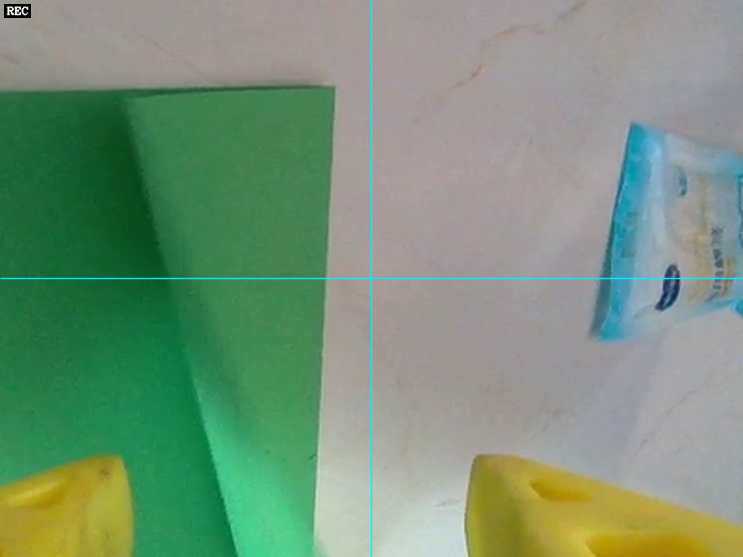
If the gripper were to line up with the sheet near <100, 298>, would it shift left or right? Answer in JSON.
{"result": "left"}
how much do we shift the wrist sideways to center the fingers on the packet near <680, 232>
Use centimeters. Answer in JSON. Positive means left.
{"left_cm": -18.0}
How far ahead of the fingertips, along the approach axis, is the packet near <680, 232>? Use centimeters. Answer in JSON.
{"result_cm": 23.5}
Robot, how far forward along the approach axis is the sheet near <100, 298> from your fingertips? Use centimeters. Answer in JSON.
{"result_cm": 5.7}
